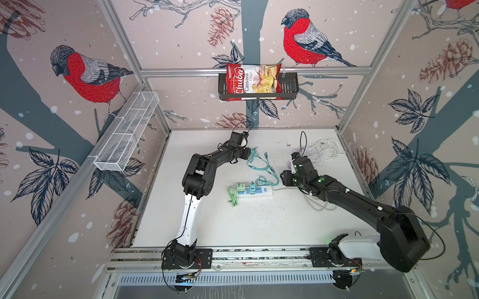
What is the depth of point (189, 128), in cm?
127.6
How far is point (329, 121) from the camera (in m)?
1.247
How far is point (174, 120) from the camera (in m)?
1.242
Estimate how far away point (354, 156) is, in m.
1.142
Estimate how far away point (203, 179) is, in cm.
61.2
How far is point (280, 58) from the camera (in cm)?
94.9
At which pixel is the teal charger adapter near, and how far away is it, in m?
(252, 186), 0.881 m
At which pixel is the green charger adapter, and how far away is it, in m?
(241, 187), 0.881 m
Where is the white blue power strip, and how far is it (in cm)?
(259, 190), 91.7 cm
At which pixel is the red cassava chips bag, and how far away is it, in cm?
(245, 82), 90.9 cm
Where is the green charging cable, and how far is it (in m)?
(233, 193), 0.906 m
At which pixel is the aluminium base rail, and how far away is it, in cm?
(239, 267), 72.8 cm
